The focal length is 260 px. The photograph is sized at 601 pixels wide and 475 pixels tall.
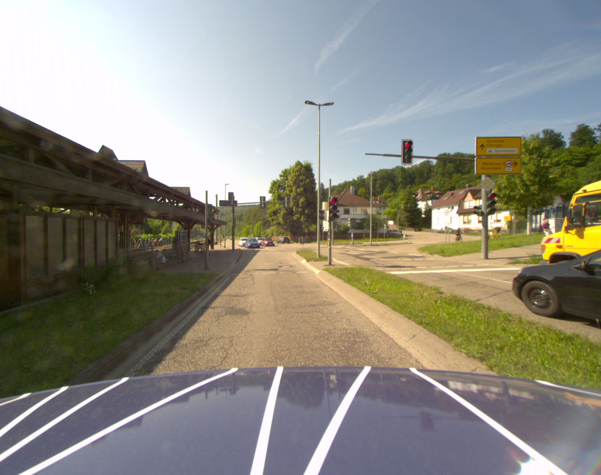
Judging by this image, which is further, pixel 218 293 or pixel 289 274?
pixel 289 274

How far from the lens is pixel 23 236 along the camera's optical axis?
17.8 feet

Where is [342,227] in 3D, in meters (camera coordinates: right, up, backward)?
(7.93, 1.89, -50.50)

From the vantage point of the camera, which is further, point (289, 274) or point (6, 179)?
point (289, 274)

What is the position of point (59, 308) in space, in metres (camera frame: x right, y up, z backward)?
(-5.54, -1.63, -5.51)

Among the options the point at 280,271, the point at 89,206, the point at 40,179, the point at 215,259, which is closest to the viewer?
the point at 40,179

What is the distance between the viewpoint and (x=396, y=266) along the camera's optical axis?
13.5m

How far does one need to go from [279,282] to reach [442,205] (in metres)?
67.4

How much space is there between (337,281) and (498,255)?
489 inches

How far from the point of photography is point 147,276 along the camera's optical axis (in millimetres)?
9281

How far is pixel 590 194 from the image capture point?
662 cm

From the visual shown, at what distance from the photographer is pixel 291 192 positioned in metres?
54.2

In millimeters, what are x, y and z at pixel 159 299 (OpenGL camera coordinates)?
(-3524, -1530, -6155)

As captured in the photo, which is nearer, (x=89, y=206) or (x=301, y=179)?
(x=89, y=206)

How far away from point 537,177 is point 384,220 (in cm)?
2714

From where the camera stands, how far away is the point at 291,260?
56.8 ft

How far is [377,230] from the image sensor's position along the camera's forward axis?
56.1m

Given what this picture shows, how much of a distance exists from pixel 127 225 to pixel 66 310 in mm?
7577

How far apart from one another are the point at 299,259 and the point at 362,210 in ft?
154

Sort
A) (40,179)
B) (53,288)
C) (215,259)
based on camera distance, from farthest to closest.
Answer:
1. (215,259)
2. (53,288)
3. (40,179)

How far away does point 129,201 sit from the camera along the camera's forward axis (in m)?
8.95

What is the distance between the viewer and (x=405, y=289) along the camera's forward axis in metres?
6.90

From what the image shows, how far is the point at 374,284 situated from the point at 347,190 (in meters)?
58.5
